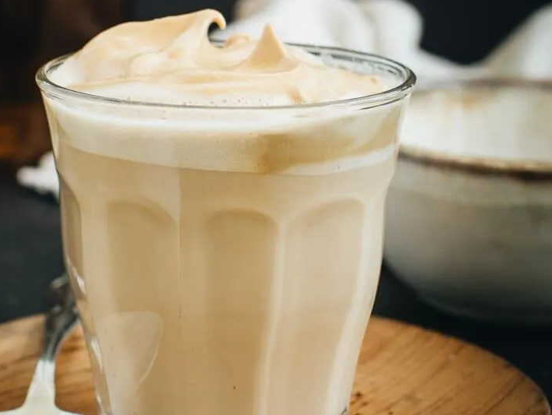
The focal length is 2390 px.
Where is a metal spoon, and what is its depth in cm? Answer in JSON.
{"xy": [40, 392], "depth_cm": 58.1}
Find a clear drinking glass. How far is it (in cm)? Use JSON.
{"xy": [225, 264], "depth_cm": 53.7}
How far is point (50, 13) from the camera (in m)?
0.846
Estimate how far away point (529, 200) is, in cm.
65.6
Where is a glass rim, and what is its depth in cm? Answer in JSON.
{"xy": [281, 107], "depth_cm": 52.2}
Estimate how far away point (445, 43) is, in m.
1.015
